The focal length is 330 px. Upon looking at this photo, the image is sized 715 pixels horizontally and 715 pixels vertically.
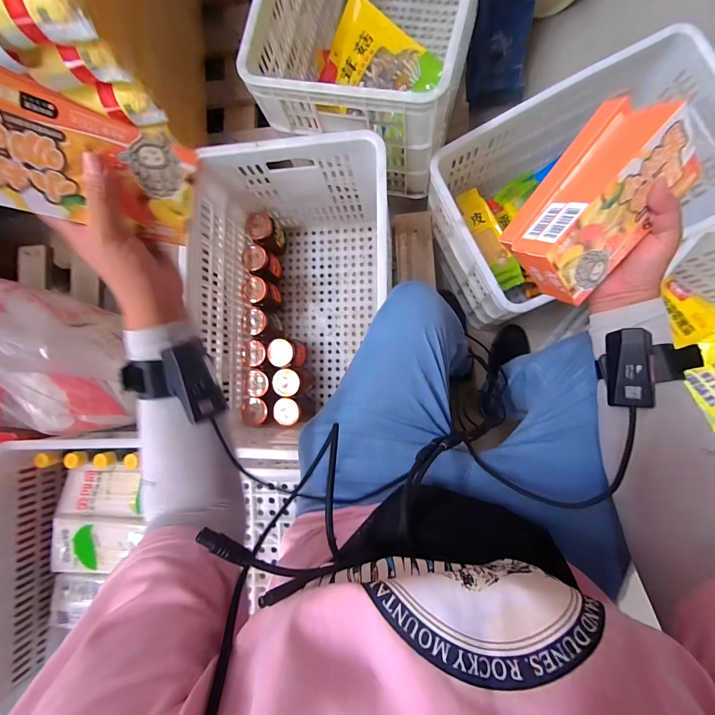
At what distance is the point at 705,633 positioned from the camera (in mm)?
209

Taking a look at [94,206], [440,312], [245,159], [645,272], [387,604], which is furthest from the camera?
[245,159]

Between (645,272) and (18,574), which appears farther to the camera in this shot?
(18,574)

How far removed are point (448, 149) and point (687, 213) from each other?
58.8 centimetres

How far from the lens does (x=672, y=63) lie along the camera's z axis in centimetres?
65.3

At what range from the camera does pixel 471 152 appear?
683mm

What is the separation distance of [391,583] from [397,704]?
4.5cm

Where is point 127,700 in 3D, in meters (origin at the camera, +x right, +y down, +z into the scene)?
(-0.108, 0.161, 0.155)

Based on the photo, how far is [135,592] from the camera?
21.3 cm

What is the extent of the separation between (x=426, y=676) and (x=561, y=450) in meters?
0.304

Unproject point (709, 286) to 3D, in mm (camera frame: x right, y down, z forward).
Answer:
(748, -152, 701)

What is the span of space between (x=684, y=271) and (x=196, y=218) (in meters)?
1.007

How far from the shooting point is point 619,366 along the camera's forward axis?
0.973 feet

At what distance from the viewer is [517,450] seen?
397 mm

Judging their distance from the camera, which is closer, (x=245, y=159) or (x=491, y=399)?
(x=245, y=159)

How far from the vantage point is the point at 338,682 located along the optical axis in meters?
0.148

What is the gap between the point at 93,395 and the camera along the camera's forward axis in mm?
600

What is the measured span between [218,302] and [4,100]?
462 mm

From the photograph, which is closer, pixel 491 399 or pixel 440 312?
pixel 440 312

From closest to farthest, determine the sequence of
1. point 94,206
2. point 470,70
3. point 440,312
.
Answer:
point 94,206 → point 440,312 → point 470,70

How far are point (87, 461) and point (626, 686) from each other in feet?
2.651

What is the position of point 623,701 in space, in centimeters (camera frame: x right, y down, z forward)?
(12.3, 15.9, 15.2)

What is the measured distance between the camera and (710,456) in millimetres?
280
